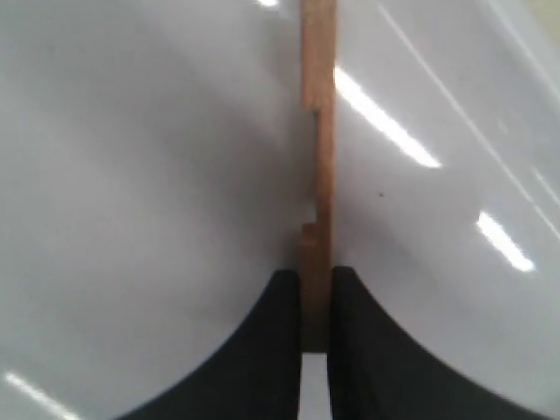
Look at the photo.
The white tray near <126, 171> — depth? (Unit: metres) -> The depth is 0.116 metres.
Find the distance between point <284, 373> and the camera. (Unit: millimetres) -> 74 millimetres.
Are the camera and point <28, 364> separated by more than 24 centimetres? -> no
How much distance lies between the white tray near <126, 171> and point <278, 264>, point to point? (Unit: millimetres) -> 43 millimetres or so.
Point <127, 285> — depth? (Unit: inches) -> It's roughly 4.9 inches from the lens.
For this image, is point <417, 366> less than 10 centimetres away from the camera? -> yes
